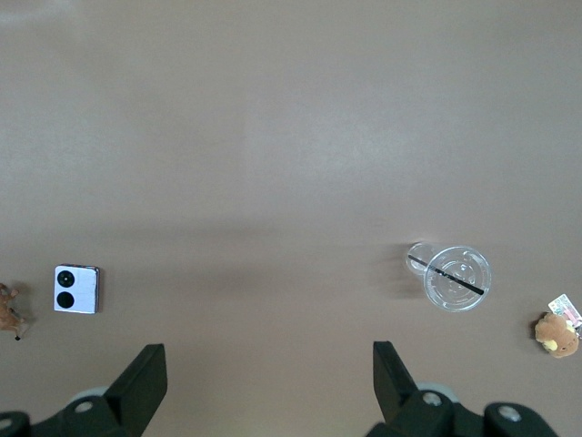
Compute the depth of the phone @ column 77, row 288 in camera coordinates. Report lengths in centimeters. 64.3 cm
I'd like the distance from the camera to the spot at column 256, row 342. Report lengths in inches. 26.5 in
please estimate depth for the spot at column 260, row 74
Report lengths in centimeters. 61.6 cm
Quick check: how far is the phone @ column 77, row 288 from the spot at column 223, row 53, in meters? 0.500 m
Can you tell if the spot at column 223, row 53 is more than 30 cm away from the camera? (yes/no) Yes
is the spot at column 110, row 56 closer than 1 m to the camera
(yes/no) Yes
